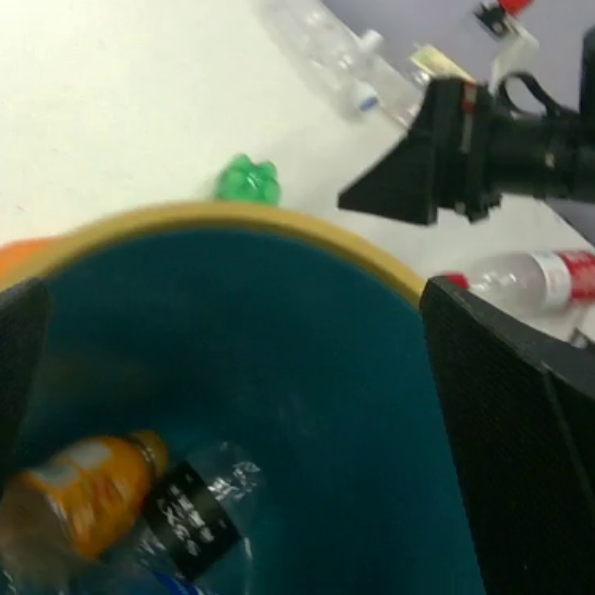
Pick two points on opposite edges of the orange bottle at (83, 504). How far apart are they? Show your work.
Real size ≈ 6.7 cm
Edges: (48, 459), (114, 544)
Apparent size = √((114 - 48)² + (544 - 459)²) = 108 px
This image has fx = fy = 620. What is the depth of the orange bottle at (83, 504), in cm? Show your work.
Distance = focal length × real size / apparent size = 620 × 6.7 / 108 = 38.5 cm
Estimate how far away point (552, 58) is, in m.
0.743
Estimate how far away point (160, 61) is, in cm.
70.3
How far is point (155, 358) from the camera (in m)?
0.351
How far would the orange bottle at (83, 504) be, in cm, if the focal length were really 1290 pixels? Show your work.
Distance = focal length × real size / apparent size = 1290 × 6.7 / 108 = 80.0 cm
